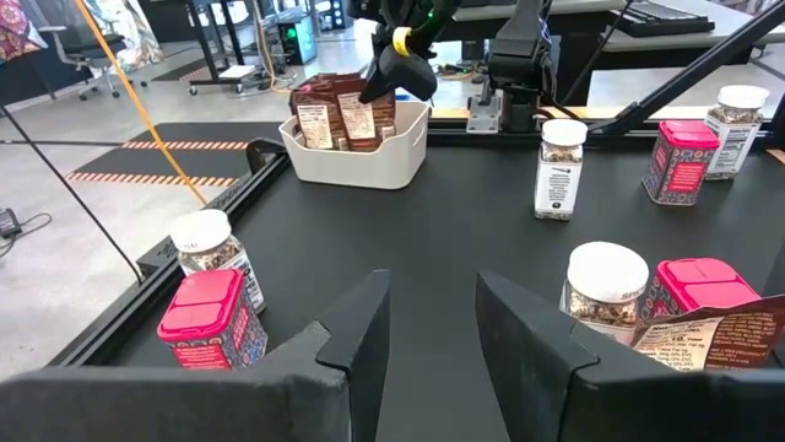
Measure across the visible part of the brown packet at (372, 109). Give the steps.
Actual size ~ 7.0 cm
Endpoints: (343, 119), (393, 103)
Apparent size = sqrt((393 - 343)**2 + (119 - 103)**2) = 52 px
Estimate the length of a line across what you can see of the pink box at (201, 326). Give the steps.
Actual size ~ 6.8 cm
Endpoints: (165, 341), (251, 307)
Apparent size = sqrt((251 - 165)**2 + (341 - 307)**2) = 92 px
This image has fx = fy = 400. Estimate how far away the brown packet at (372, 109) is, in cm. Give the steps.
Depth = focal length * actual size / apparent size = 400 * 7.0 / 52 = 53.8 cm
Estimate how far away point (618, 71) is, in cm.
219.0
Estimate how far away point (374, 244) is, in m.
0.458
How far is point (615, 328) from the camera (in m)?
0.245
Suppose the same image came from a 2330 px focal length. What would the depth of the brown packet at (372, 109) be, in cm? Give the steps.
Depth = focal length * actual size / apparent size = 2330 * 7.0 / 52 = 313.7 cm
